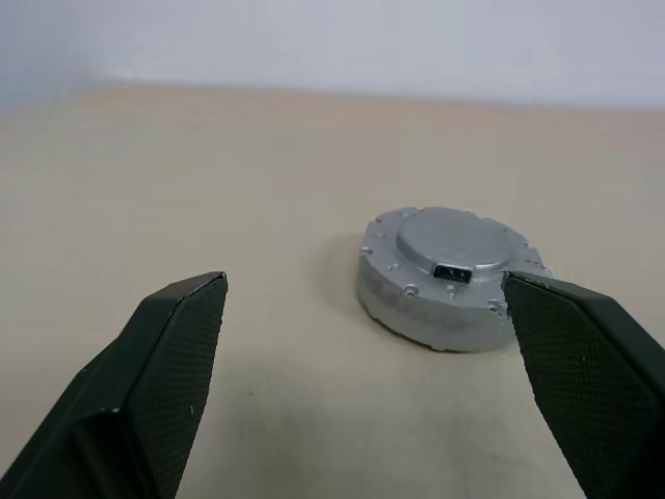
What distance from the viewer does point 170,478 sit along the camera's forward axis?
0.219ft

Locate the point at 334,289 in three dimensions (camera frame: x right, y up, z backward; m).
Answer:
(0.001, -0.020, -0.215)

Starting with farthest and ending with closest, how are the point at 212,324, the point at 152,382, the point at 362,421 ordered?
the point at 362,421
the point at 212,324
the point at 152,382

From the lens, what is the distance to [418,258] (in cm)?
17.9

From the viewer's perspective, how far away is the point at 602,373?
0.218ft

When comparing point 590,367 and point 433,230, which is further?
point 433,230

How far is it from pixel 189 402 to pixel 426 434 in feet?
0.330

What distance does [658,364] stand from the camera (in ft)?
0.197

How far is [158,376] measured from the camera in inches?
2.46

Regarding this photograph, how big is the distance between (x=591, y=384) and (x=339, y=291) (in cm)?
15.1

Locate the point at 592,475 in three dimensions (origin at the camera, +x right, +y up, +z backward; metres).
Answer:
(0.044, -0.038, -0.068)

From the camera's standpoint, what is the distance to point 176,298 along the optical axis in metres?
0.075

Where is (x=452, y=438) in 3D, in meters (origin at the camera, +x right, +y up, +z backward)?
(0.042, -0.066, -0.143)

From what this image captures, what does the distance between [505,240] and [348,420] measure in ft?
0.351

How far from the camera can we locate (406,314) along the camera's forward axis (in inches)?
6.96

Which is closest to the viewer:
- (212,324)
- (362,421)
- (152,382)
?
(152,382)

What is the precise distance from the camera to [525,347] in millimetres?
91

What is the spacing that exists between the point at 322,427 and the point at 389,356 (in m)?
0.047

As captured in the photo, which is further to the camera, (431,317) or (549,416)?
(431,317)

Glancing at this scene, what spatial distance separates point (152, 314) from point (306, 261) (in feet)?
0.533

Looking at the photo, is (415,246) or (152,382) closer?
(152,382)

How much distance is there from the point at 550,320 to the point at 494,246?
0.353 ft

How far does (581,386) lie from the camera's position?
0.071 meters
